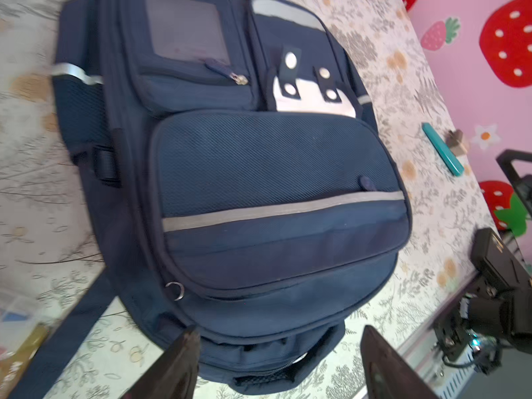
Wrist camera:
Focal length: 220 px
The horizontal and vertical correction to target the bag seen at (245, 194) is 3 cm to the left and 1 cm up.
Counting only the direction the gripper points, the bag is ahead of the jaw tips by 12 cm.
